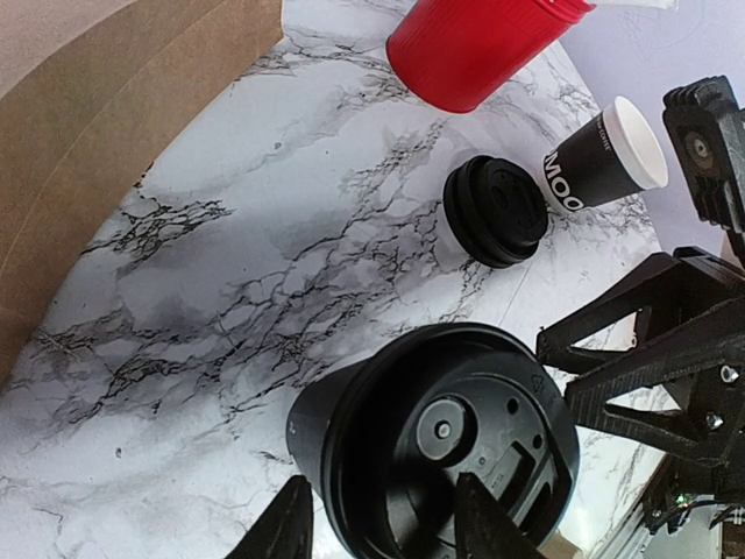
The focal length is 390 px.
**Question:** Looking at the front of a transparency of this image, is the round black plastic lid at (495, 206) on the right or left of the cup?
**Answer:** left

**Question:** Hooking the round black plastic lid and towing it leftward across the picture would take it which way, toward the centre or away from the centre?
**Answer:** toward the centre

**Question:** With respect to the cup, does a leftward slide of the gripper in the camera image move it away from it or toward it?
**Answer:** away from it

